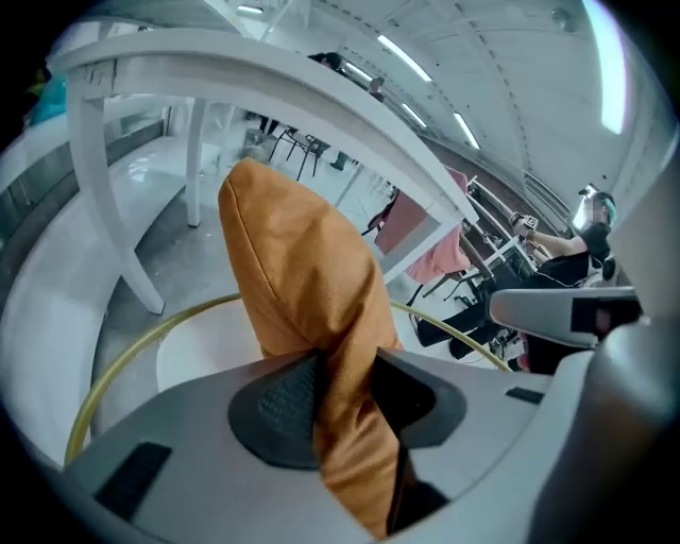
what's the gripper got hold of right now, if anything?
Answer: an orange-brown cushion
Is point column 307, row 279 farther from the camera than point column 447, row 349?
Answer: no
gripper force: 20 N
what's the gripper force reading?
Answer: 20 N
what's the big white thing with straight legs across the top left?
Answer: a table
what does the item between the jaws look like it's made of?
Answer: fabric, maybe faux leather
